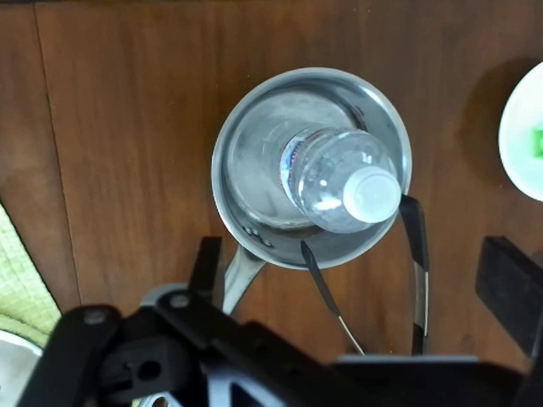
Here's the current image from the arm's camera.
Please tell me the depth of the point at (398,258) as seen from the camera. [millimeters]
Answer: 487
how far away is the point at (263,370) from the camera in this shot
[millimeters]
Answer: 85
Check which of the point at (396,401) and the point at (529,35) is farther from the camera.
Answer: point at (529,35)
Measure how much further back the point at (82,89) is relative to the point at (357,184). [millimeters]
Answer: 154
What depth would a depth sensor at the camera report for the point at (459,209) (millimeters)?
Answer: 488
